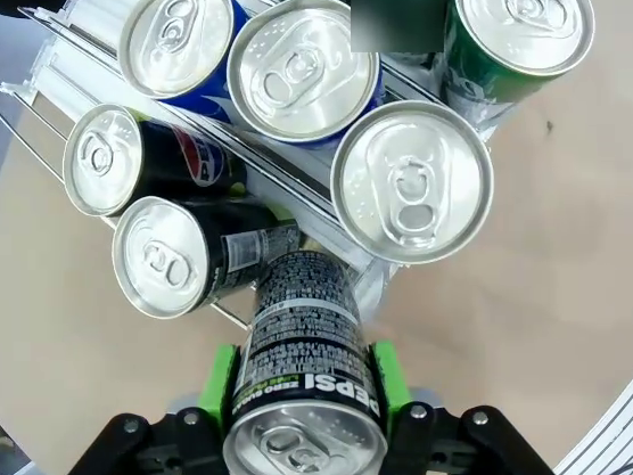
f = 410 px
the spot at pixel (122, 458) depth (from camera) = 8 cm.
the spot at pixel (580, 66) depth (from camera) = 23 cm.
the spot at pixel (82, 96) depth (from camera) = 30 cm.
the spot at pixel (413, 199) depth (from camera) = 13 cm.
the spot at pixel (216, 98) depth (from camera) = 15 cm.
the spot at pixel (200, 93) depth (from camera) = 14 cm.
